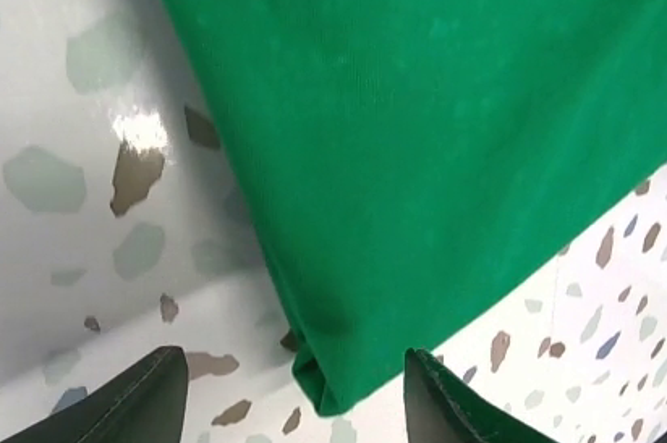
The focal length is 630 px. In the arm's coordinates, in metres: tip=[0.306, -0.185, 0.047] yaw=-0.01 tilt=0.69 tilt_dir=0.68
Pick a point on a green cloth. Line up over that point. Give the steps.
Green cloth: pixel (449, 55)
Spot straight below the gripper: (224, 295)
Offset right in the image ≈ 0.059 m
Offset up in the image ≈ 0.064 m
Image right, in the arm's axes = (cos(yaw), sin(yaw)) = (cos(-0.01), sin(-0.01)) = (1.000, -0.010)
Image up, in the arm's axes = (-sin(yaw), cos(yaw)) = (0.010, 1.000)
Move = offset right × image right + offset up × image up = 0.059 × (1.000, -0.010) + 0.064 × (0.010, 1.000) = (0.060, 0.063) m
Goal = tip + move = (0.306, -0.185) + (0.060, 0.063) = (0.366, -0.122) m
Length of the move = √(0.060² + 0.063²) = 0.087 m
Lined up already (within 0.02 m)? 0.087 ≥ 0.02, so no
